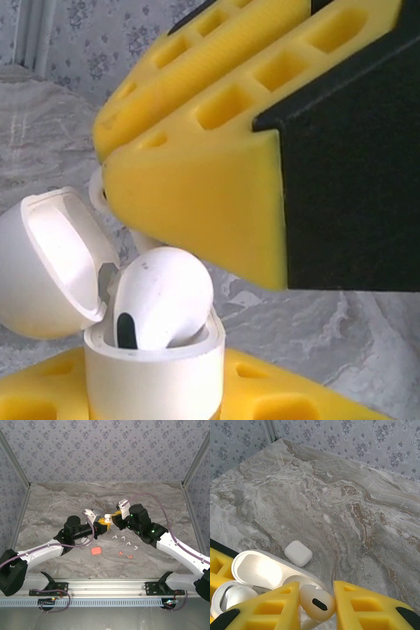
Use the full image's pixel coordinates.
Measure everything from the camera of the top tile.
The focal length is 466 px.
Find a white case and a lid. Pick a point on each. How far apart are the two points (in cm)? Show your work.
White case: pixel (154, 397), depth: about 6.1 cm
Lid: pixel (47, 276), depth: about 6.0 cm
Difference in the image plane: about 2.1 cm
Depth difference = 6.1 - 6.0 = 0.1 cm
Straight-line distance = sqrt(difference in the image plane^2 + depth difference^2) = sqrt(2.1^2 + 0.1^2) = 2.1 cm
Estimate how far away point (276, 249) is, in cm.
8.4
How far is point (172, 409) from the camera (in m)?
0.06
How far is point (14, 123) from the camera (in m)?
0.61
